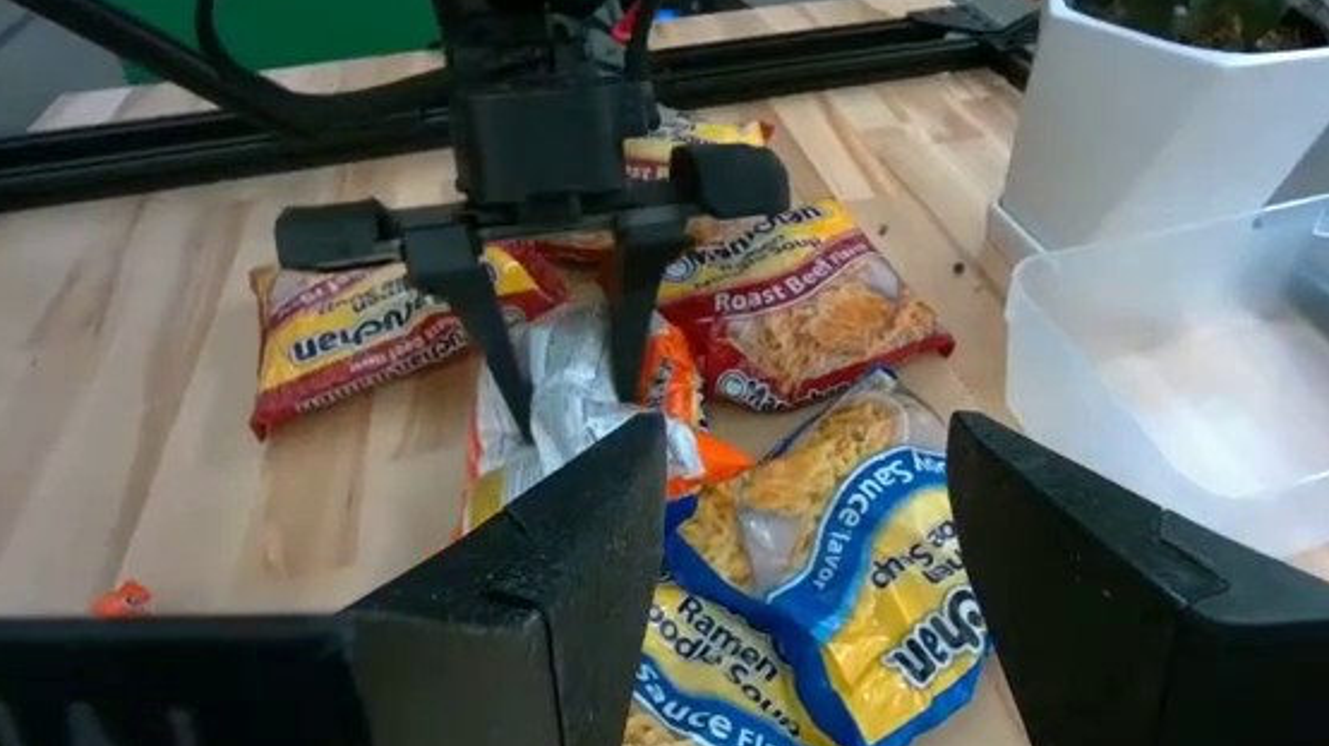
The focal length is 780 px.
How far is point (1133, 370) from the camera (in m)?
0.360
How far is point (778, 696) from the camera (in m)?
0.222
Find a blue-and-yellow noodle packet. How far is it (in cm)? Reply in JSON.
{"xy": [812, 543], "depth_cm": 24.7}
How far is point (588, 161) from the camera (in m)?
0.242
